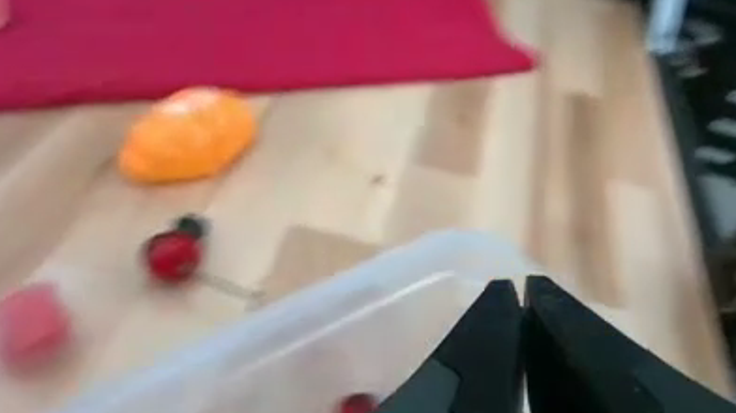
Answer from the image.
**Question:** Quick sanity check: the spot at pixel (337, 19) more than 27 cm out from the camera? Return a boolean.
**Answer:** True

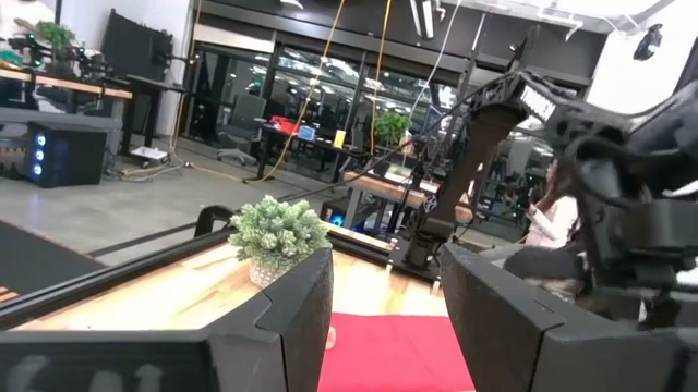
**Question:** Quick sanity check: the spot at pixel (218, 157) more than 600 cm out from the camera? Return a boolean.
**Answer:** False

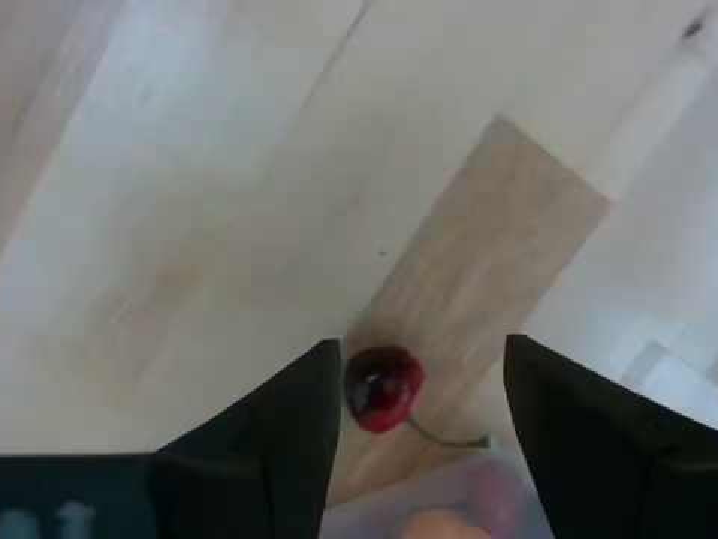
**Question:** Quick sanity check: the spot at pixel (591, 367) more than 8 cm out from the camera? Return a boolean.
**Answer:** True

